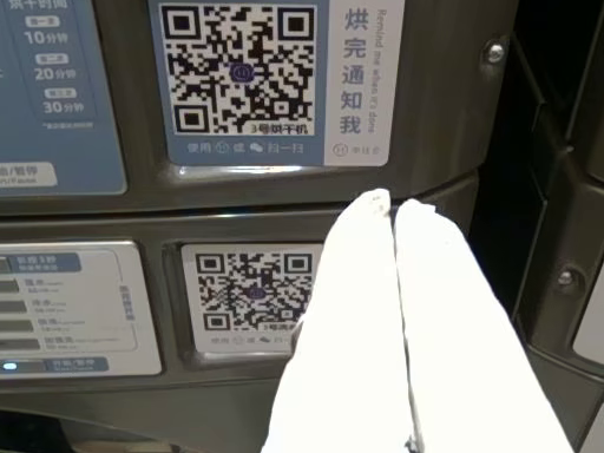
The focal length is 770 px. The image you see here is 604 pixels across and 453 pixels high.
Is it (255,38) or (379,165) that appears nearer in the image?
(255,38)

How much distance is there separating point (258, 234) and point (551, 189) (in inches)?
6.64

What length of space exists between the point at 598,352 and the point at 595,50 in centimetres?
18.2

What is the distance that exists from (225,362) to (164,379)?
3.8 cm

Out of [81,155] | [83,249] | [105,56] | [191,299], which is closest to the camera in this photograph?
[105,56]

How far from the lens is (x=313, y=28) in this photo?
1.029 feet

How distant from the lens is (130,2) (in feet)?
0.99

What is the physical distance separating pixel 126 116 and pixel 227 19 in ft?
0.20

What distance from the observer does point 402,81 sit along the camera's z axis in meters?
0.33

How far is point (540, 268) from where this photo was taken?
0.45 m

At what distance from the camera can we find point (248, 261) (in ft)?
1.31

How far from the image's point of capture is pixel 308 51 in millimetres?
320

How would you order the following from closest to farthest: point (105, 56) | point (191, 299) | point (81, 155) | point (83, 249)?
1. point (105, 56)
2. point (81, 155)
3. point (83, 249)
4. point (191, 299)

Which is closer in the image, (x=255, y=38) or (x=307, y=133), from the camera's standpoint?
(x=255, y=38)

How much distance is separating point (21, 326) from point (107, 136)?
139 mm

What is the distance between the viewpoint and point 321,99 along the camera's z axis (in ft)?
1.10

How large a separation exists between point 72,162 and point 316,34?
0.398ft

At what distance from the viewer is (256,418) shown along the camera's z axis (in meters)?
0.49

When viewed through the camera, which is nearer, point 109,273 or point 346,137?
point 346,137

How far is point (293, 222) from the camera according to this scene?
38.2cm

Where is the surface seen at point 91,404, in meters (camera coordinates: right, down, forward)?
(-0.128, 0.108, 0.467)

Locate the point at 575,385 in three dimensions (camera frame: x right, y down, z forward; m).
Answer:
(0.172, 0.100, 0.476)

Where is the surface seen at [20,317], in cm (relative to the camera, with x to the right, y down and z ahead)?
(-14.9, 4.9, 41.1)
